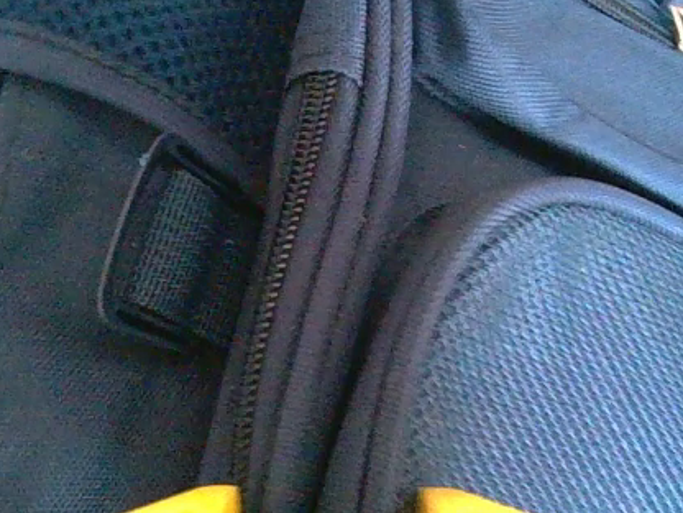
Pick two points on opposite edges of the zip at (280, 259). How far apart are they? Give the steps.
Physical size ≈ 6.3 cm
Endpoints: (234, 464), (323, 72)
Size in pixels = √((323 - 234)² + (464 - 72)²) = 402 px
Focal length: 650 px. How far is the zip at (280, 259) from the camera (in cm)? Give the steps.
Depth = focal length × physical size / size in pixels = 650 × 6.3 / 402 = 10.2 cm
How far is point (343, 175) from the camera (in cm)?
10.2
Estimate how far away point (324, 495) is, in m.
0.093
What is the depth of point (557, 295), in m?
0.112
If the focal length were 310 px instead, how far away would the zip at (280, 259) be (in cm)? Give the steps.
Depth = focal length × physical size / size in pixels = 310 × 6.3 / 402 = 4.9 cm
